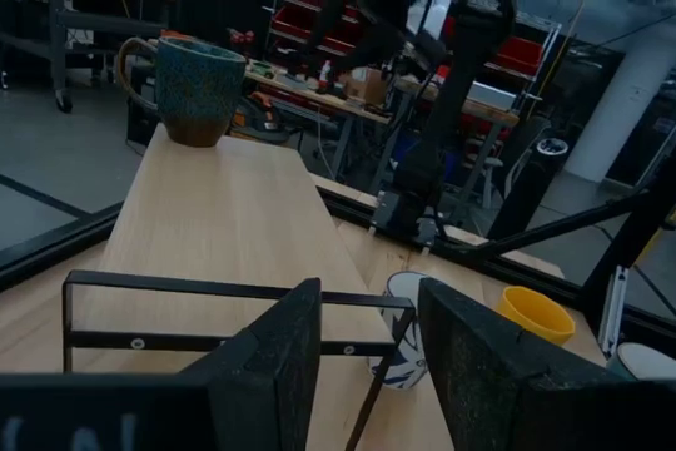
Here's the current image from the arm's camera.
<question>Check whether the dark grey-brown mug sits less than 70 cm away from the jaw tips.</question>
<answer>yes</answer>
